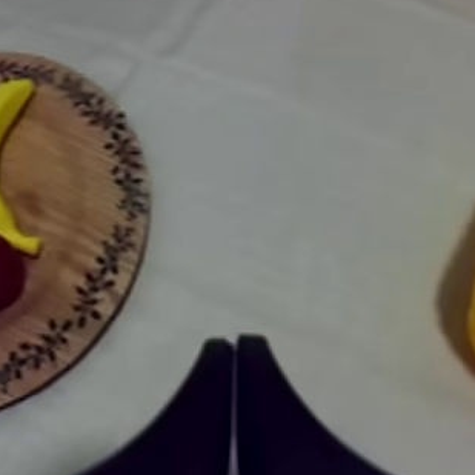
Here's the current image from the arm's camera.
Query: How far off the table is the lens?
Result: 14.2 inches
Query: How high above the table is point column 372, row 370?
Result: 0.0 inches
